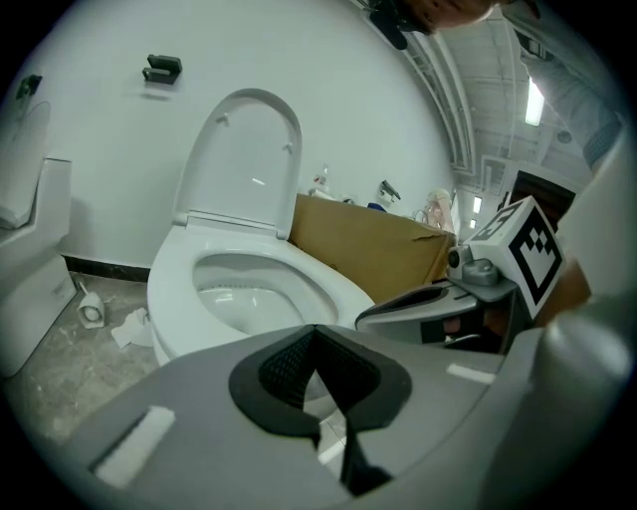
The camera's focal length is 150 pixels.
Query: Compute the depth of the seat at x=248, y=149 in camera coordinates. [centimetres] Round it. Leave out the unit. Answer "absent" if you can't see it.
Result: 43
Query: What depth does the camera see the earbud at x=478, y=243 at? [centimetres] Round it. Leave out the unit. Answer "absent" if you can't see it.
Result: absent
